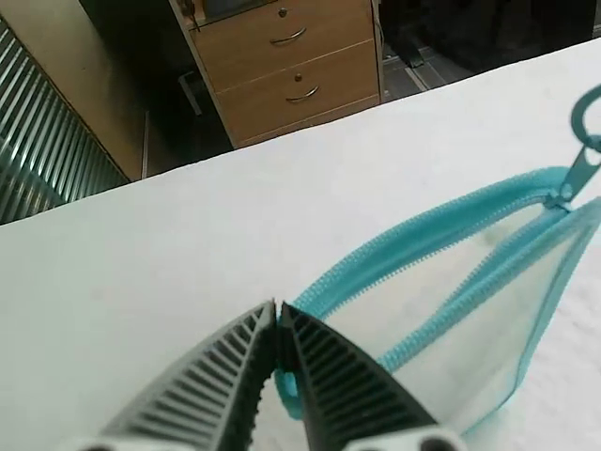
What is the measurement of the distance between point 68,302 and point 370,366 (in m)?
0.540

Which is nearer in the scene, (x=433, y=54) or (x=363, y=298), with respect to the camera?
(x=363, y=298)

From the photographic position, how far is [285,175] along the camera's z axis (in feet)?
1.940

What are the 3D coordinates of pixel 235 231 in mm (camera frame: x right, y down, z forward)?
(-84, 6, 545)

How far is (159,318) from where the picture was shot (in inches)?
19.08

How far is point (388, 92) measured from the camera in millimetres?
2337

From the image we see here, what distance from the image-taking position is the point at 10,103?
1.058 meters

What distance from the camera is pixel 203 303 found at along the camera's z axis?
48.2 centimetres

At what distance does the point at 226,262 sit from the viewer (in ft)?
1.686

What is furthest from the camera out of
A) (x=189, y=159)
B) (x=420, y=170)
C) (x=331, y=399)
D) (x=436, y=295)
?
(x=189, y=159)

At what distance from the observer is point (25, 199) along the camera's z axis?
102.0 cm

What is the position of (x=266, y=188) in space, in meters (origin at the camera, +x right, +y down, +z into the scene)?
(-0.047, -0.053, 0.583)

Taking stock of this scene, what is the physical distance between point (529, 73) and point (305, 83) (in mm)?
1145

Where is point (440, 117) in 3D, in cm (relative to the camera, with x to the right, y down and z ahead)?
(19.3, -14.9, 58.4)

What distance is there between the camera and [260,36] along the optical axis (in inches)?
58.08

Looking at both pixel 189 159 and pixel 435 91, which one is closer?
pixel 435 91

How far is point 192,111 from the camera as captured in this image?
2654 millimetres

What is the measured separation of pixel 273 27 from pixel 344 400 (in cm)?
155.1

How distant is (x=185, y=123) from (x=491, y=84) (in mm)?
2262

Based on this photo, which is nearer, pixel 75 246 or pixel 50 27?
pixel 75 246

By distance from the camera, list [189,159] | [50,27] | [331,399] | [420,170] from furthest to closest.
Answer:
[189,159] > [50,27] > [420,170] > [331,399]

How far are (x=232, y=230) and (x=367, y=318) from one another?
0.717ft

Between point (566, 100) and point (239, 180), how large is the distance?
44.4 cm
